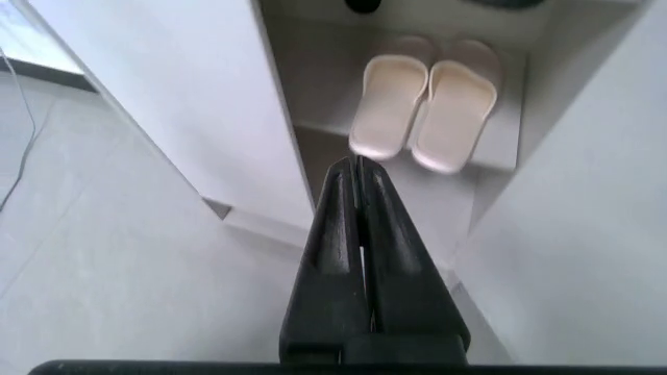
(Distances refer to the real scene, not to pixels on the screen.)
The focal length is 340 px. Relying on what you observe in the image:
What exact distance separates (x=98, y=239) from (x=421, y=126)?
90.7cm

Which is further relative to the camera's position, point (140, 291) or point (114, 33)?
point (140, 291)

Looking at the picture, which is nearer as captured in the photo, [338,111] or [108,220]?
[338,111]

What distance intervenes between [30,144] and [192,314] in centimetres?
87.0

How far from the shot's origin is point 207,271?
0.847 meters

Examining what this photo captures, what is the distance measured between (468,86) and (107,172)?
1.038 metres

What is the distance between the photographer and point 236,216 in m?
0.896

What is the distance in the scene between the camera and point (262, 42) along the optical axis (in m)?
0.280

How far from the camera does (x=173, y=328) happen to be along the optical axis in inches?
31.42

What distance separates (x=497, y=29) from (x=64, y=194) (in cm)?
119.6

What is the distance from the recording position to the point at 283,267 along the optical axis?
821 mm

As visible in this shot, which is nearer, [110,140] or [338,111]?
[338,111]

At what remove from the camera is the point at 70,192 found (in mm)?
1019

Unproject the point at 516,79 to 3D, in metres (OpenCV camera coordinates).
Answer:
(0.275, -0.154, 0.495)

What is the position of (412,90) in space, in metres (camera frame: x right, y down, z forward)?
(0.126, -0.144, 0.514)

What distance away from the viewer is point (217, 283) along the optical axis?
2.722 ft

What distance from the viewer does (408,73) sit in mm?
519
